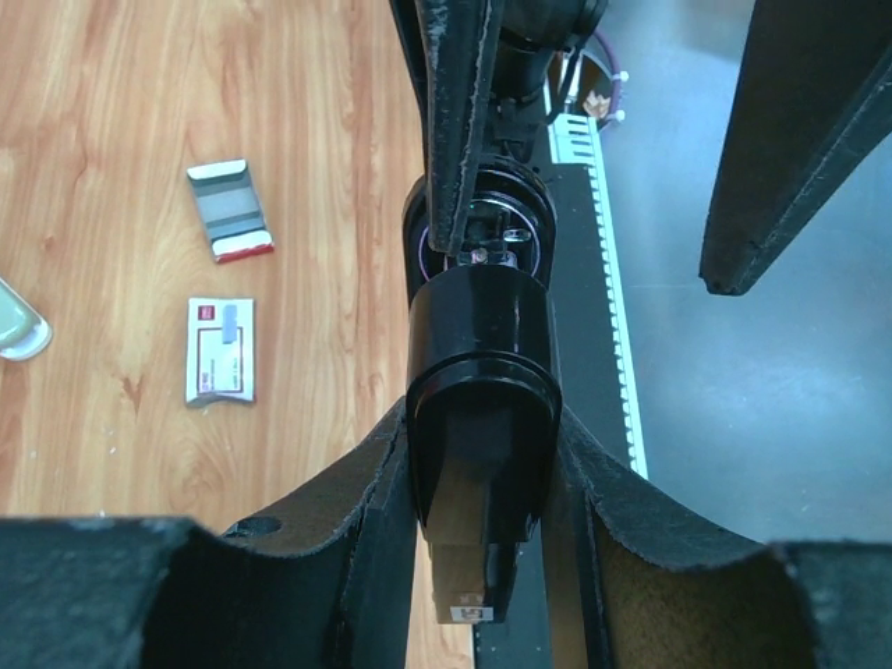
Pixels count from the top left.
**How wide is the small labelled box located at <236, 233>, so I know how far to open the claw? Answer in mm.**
Looks like 38 millimetres.

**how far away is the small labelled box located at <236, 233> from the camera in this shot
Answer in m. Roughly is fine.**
Around 0.40 metres.

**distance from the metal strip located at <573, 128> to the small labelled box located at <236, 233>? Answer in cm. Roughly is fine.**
The distance is about 28 centimetres.

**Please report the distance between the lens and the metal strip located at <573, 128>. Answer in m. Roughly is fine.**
It's roughly 0.51 metres from the lens.

